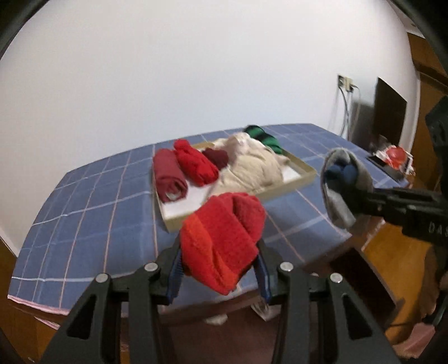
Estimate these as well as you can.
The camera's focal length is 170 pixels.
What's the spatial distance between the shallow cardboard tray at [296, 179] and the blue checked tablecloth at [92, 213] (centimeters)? 42.7 centimeters
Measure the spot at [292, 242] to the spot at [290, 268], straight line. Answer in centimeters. 16.7 centimeters
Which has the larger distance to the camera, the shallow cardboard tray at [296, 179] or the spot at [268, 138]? the spot at [268, 138]
